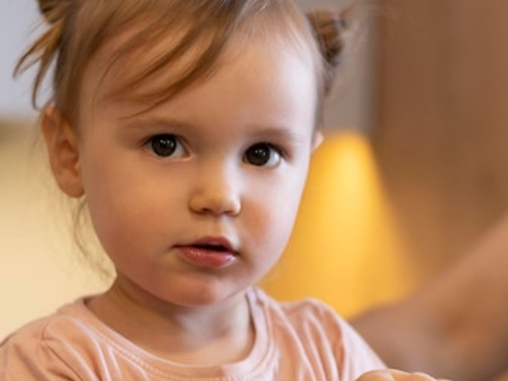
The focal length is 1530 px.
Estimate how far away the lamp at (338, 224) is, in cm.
229.9
